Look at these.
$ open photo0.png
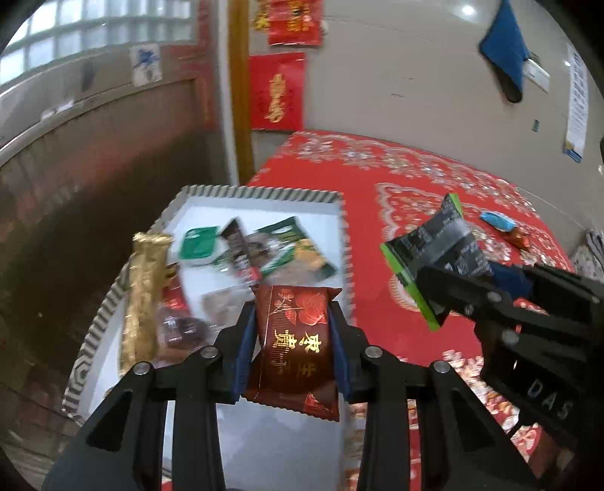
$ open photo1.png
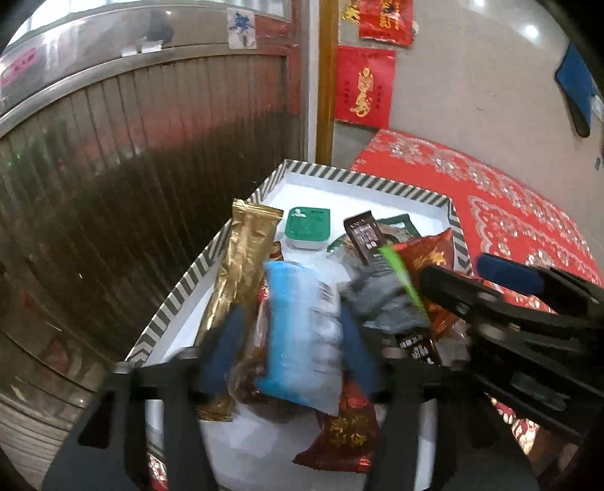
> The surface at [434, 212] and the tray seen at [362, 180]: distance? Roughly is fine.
10cm
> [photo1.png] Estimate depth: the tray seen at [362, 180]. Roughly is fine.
27cm
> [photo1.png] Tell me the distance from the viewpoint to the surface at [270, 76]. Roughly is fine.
40cm
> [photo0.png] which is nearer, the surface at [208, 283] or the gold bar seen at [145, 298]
the gold bar seen at [145, 298]
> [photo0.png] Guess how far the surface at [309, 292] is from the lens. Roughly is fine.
11cm
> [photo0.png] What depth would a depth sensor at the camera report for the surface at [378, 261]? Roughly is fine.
26cm
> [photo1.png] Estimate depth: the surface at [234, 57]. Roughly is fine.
30cm
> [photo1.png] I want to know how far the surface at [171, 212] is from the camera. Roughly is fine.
33cm
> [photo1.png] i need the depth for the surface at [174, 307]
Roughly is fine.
15cm
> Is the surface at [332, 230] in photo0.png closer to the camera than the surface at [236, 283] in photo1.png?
no
